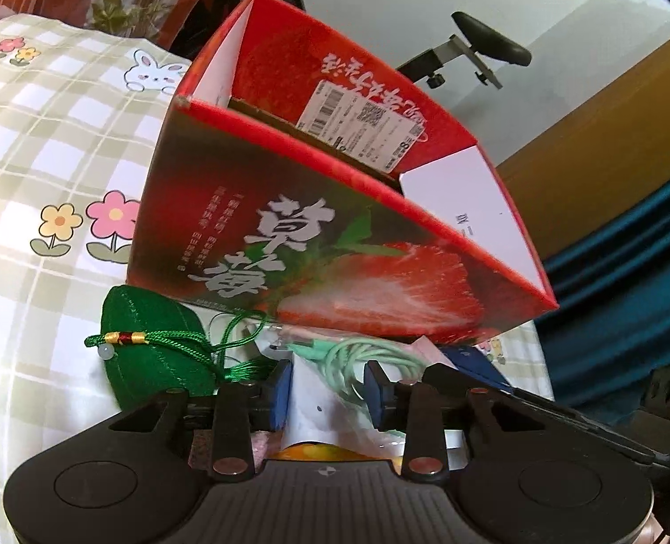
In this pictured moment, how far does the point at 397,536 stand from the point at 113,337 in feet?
0.411

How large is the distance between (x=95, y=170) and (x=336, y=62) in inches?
9.02

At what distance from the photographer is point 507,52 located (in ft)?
2.065

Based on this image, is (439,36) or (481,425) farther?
(439,36)

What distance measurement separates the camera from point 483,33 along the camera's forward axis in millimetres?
638

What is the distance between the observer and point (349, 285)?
18.0 cm

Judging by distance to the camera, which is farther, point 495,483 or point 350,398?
point 350,398

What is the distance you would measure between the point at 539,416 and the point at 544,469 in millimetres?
26

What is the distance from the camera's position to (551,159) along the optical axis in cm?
59.2

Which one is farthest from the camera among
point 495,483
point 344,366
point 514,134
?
point 514,134

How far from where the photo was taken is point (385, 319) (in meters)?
0.223

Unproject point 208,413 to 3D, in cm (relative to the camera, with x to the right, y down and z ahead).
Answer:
(-3.7, 4.1, 8.6)

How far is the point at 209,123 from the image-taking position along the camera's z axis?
0.296ft

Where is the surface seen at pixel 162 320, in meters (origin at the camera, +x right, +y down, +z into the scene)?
(-0.074, 0.020, 0.128)

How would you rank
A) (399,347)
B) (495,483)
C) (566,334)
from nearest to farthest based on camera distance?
(495,483), (399,347), (566,334)

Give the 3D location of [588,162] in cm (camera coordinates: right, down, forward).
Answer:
(57.9, -25.9, 56.2)

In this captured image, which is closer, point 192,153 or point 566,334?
point 192,153

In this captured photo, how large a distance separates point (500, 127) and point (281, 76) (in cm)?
80.8

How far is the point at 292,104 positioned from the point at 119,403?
299mm

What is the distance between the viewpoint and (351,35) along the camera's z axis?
3.099 ft

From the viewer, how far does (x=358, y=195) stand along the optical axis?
4.87 inches

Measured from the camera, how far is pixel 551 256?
2.552 ft

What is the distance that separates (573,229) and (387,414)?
86.5cm
